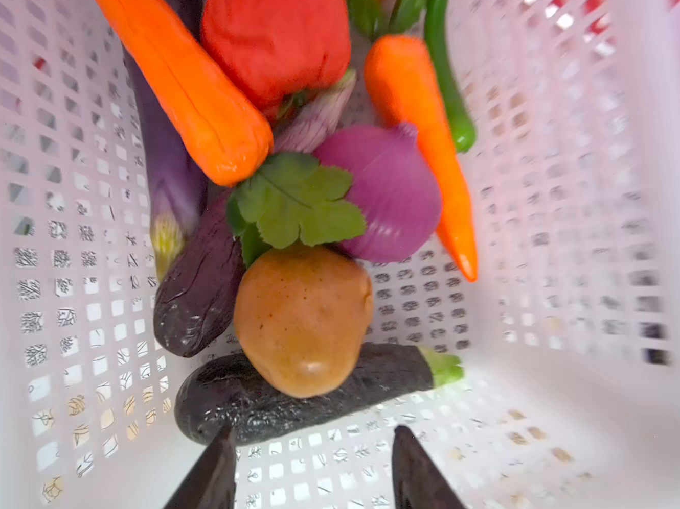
If you edit the photo so the long carrot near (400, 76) and the dark eggplant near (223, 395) trade places, would the long carrot then be on the right or left of the dark eggplant? Format: JSON
Answer:
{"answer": "left"}
If this photo were flipped left to right, would the purple onion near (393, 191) appear to the right or left of the dark eggplant? Format: JSON
Answer:
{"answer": "left"}
If you rotated this photo by 180 degrees, would the dark eggplant be the higher of the two, compared with the long carrot? Format: JSON
Answer:
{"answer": "yes"}
Is the white basket near (581, 438) most distant from the left or right edge of the photo? Format: JSON
Answer:
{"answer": "left"}
